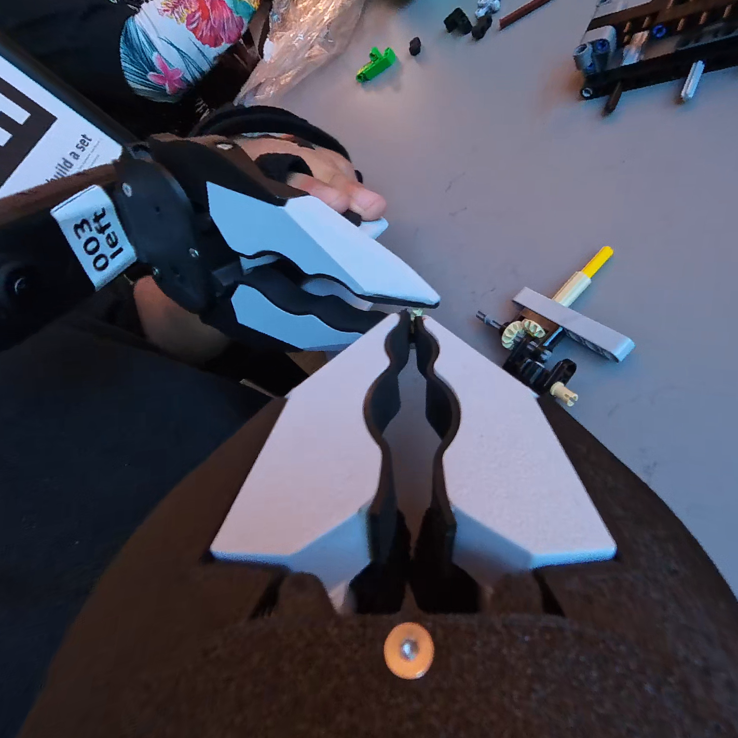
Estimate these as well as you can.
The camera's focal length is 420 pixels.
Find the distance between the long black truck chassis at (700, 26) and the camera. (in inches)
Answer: Estimated at 6 in.
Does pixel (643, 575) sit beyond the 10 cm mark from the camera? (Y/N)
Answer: N
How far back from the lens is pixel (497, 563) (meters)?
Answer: 0.06 m or so.
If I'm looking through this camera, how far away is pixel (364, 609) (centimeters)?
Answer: Estimated at 18 cm.
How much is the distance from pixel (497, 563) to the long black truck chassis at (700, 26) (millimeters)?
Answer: 240 mm
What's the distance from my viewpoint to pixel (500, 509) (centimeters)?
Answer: The camera is 7 cm from pixel (500, 509).
